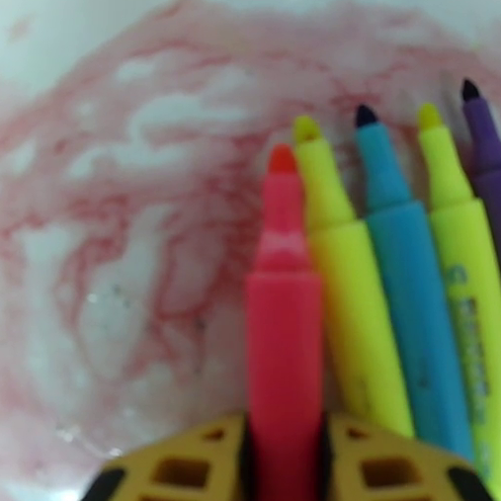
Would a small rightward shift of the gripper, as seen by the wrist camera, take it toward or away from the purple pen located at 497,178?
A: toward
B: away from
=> A: toward
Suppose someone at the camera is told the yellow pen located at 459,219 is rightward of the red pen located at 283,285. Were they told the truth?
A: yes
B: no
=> A: yes
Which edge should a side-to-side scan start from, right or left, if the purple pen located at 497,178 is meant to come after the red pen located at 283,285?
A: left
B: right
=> A: left
